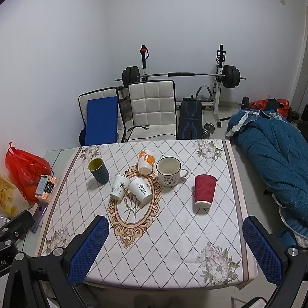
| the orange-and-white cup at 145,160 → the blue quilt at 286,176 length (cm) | 106.2 |
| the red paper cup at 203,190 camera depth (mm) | 569 |
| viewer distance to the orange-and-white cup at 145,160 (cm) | 66.9 |
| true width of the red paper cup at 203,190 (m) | 0.075 |
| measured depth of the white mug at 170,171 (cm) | 60.6 |
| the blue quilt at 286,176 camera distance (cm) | 103.7 |
